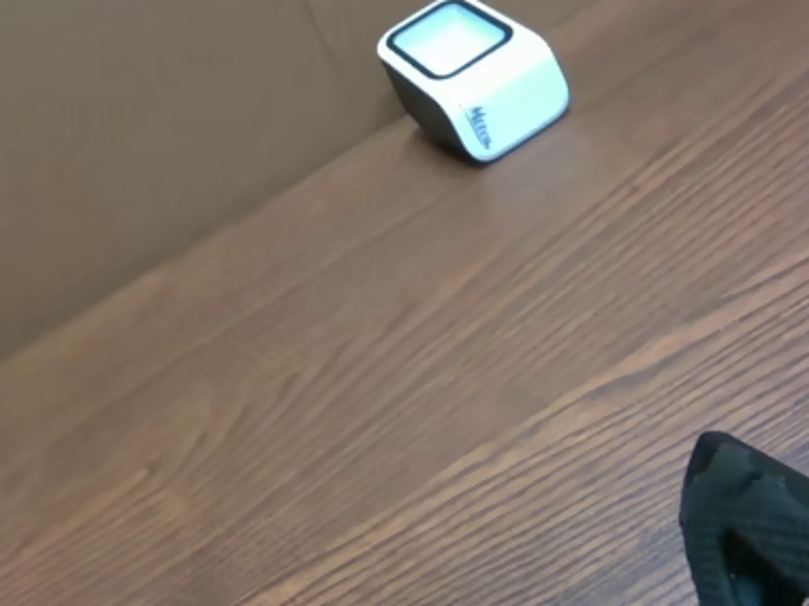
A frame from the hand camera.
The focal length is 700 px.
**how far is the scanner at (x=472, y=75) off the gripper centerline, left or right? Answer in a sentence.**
The lateral offset of the scanner at (x=472, y=75) from the gripper fingertips is 11.3 cm to the right.

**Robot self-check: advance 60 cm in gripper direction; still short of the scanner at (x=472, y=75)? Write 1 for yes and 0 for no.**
0

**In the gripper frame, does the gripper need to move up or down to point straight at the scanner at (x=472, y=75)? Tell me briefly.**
You'd move down.

